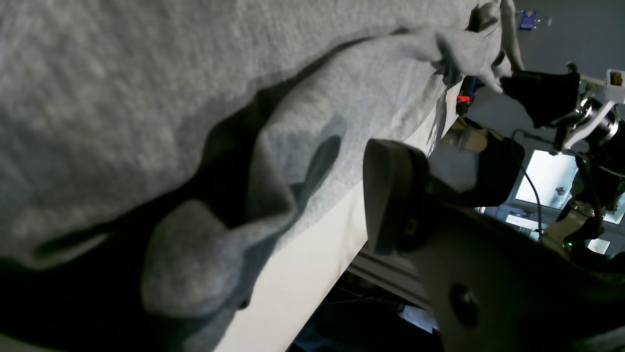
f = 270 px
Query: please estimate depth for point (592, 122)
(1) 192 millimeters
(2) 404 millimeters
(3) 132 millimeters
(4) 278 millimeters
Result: 2
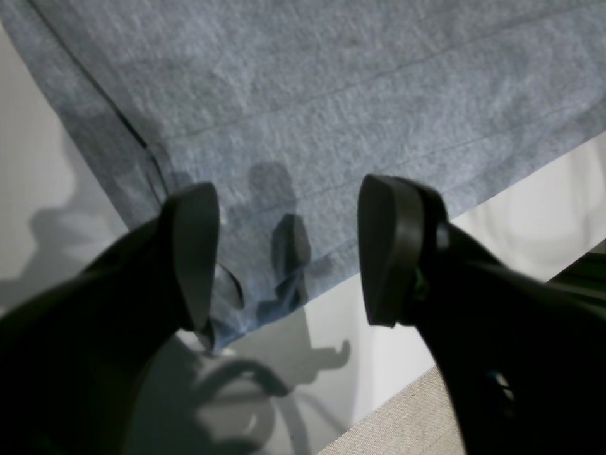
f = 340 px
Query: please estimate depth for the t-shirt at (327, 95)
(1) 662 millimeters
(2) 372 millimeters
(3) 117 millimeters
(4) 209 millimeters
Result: 4
